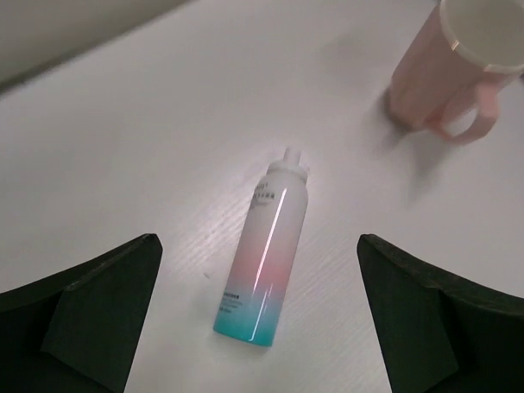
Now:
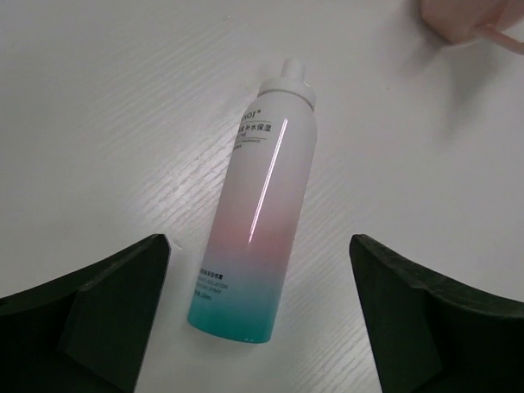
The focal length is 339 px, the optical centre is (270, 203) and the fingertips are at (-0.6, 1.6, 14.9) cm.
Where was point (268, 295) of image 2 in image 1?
[271, 310]
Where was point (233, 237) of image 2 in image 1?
[247, 271]
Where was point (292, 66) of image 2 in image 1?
[291, 153]
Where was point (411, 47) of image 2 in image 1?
[382, 134]
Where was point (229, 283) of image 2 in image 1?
[243, 301]
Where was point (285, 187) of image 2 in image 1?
[284, 238]
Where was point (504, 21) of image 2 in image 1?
[445, 118]
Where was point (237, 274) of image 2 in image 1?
[249, 295]
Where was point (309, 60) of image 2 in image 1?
[304, 147]
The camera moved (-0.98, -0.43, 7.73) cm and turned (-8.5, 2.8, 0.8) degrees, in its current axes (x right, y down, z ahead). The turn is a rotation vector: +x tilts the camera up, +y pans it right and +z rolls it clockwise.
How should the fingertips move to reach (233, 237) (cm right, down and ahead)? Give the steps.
Same point in image 1: (247, 271)
Lens distortion: small
Corrected for the turn = (247, 271) rotated by (8.5, -2.8, -0.8) degrees = (231, 220)
Disparity in y = 220 - 237 = -17 px
Pixels from centre = 220 - 203 = 17 px
Depth = (focal length * move down - pixels from centre * move ahead) / disparity = (339 * (-0.43) - 17 * 7.73) / (-17) = (-145.77 - 131.41) / (-17) = -277.18 / (-17) = 16.3 cm
Right of the camera = (x - centre x) * depth / focal length = (233 - 270) * 16.3 / 339 = -1.8 cm
Down from the camera = (y - centre y) * depth / focal length = (237 - 203) * 16.3 / 339 = 1.6 cm
Offset = (right, down, depth) - fingertips = (-1.8, 1.6, 16.3) - (-0.6, 1.6, 14.9) = (-1.2, 0.0, 1.4) cm
Would the fingertips close on that exact spot? maybe
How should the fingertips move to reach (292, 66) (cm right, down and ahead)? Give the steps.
Same point in image 1: (291, 153)
Lens distortion: small
Corrected for the turn = (291, 153) rotated by (8.5, -2.8, -0.8) degrees = (274, 100)
Disparity in y = 100 - 66 = 34 px
Pixels from centre = 100 - 203 = -103 px
Depth = (focal length * move down - pixels from centre * move ahead) / disparity = (339 * (-0.43) - (-103) * 7.73) / 34 = (-145.77 - (-796.19)) / 34 = 650.42 / 34 = 19.1 cm
Right of the camera = (x - centre x) * depth / focal length = (292 - 270) * 19.1 / 339 = 1.2 cm
Down from the camera = (y - centre y) * depth / focal length = (66 - 203) * 19.1 / 339 = -7.7 cm
Offset = (right, down, depth) - fingertips = (1.2, -7.7, 19.1) - (-0.6, 1.6, 14.9) = (1.8, -9.3, 4.2) cm
Would the fingertips close on that exact spot? no
